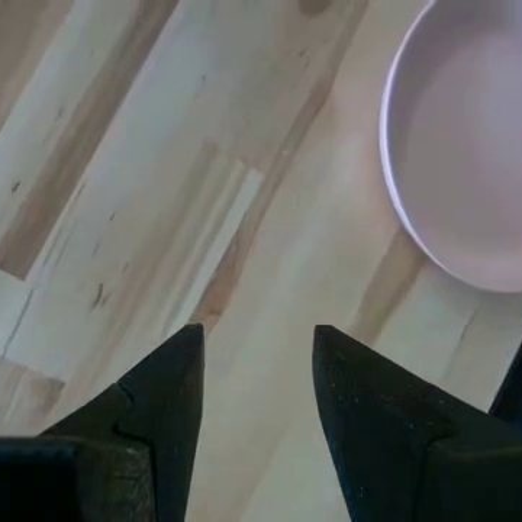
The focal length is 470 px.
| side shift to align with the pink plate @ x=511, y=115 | right: 183 mm |
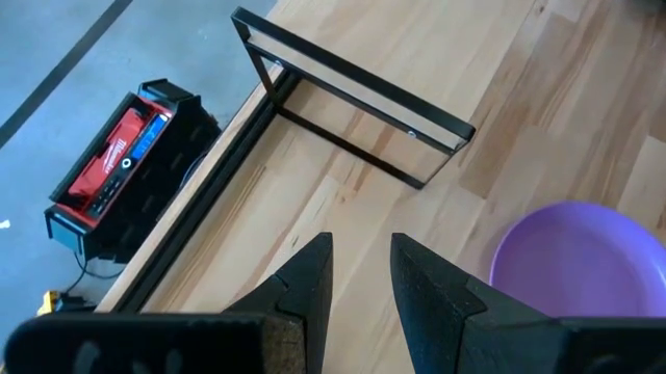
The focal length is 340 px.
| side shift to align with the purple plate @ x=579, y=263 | right: 260 mm |
